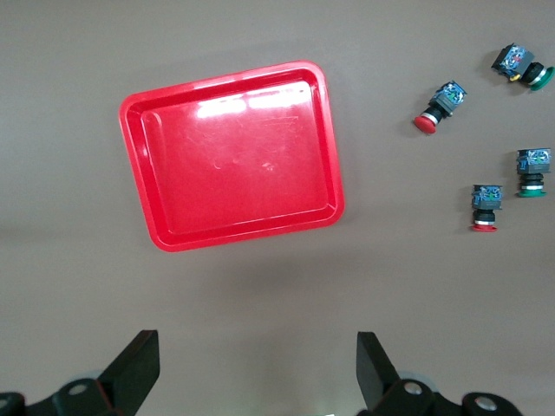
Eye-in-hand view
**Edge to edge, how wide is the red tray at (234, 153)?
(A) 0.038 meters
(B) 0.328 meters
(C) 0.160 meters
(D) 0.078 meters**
B

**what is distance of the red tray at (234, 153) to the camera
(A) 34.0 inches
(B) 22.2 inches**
B

